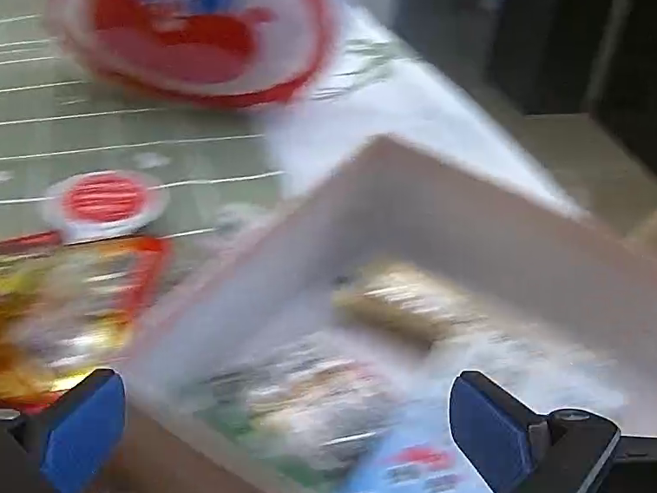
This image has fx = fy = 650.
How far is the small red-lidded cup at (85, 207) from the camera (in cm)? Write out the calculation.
Actual size: about 6.8 cm
Edge pixels: (43, 214), (165, 195)
Apparent size = sqrt((165 - 43)^2 + (214 - 195)^2) = 123 px
Distance = focal length * actual size / apparent size = 650 * 6.8 / 123 = 35.9 cm
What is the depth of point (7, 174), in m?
0.374
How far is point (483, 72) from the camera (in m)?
2.455
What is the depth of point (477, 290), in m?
0.317
